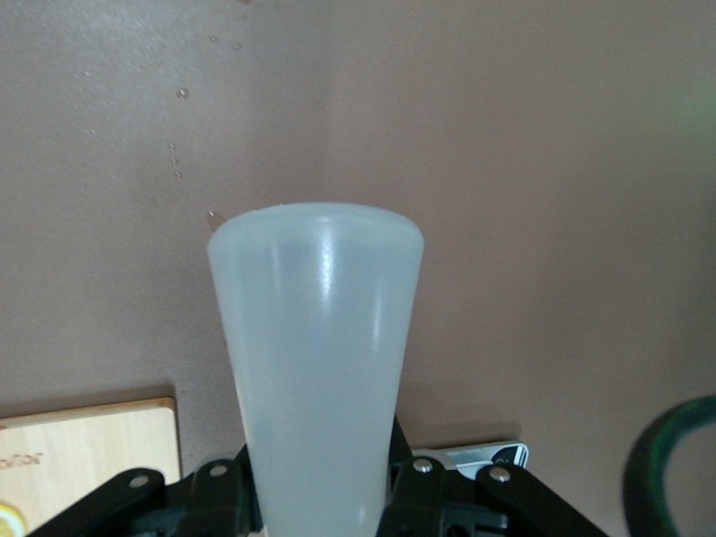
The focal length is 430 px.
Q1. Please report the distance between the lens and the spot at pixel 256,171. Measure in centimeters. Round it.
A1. 31 centimeters.

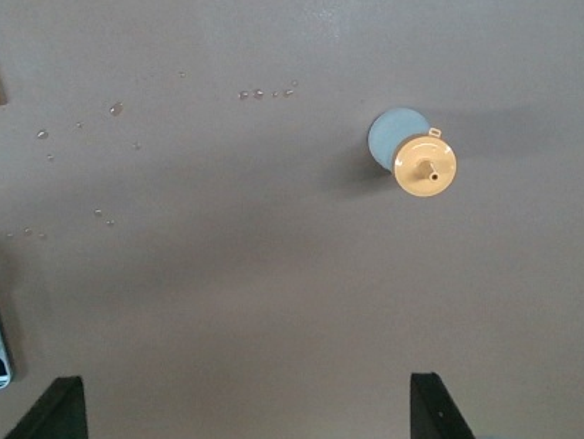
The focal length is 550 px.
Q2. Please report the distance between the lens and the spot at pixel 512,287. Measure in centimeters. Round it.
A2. 67 centimeters.

